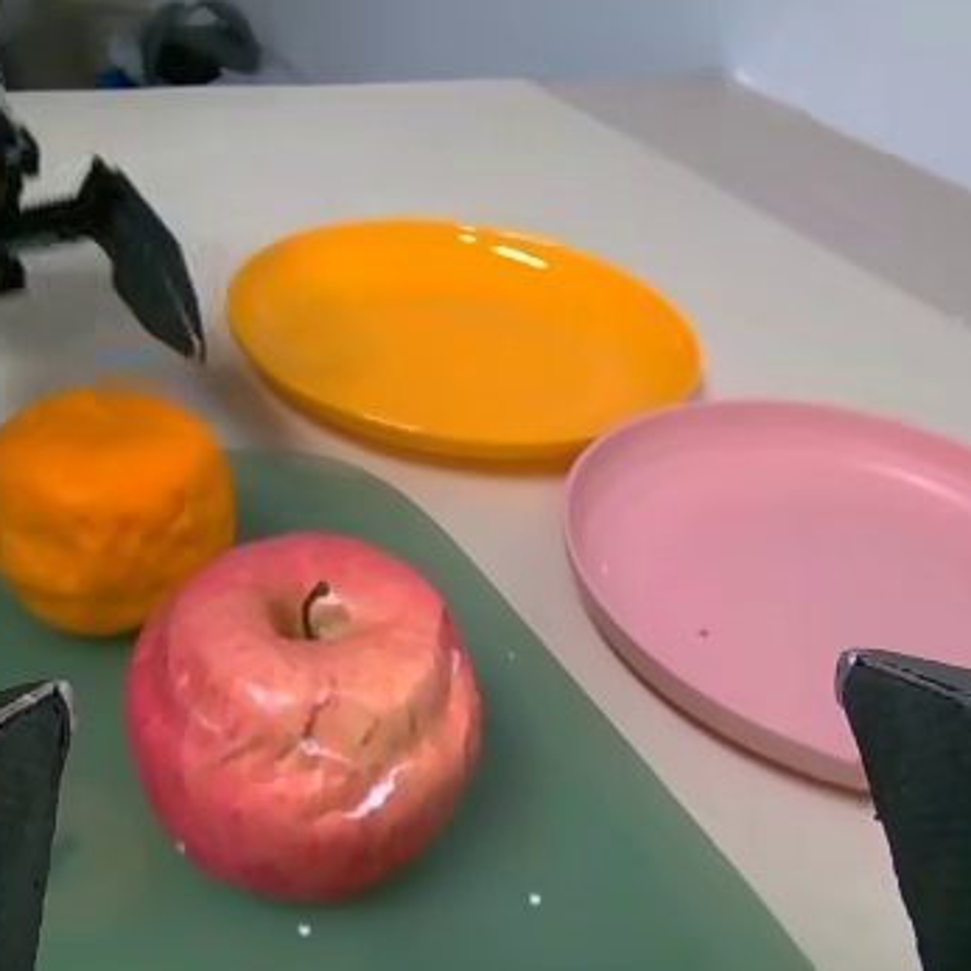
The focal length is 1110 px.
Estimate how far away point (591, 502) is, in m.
0.384
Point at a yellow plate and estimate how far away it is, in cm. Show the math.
Pixel: (460, 339)
Endpoints: (231, 302), (698, 380)
Apparent size = sqrt((698 - 231)^2 + (380 - 302)^2) = 473 px
True size ≈ 19.5 cm
Depth = focal length * true size / apparent size = 1110 * 19.5 / 473 = 45.8 cm
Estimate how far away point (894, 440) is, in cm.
41.4
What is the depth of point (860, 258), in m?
0.612
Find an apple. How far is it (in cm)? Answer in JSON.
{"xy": [303, 703], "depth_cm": 21.5}
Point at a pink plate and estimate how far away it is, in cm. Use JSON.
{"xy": [751, 541], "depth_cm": 38.2}
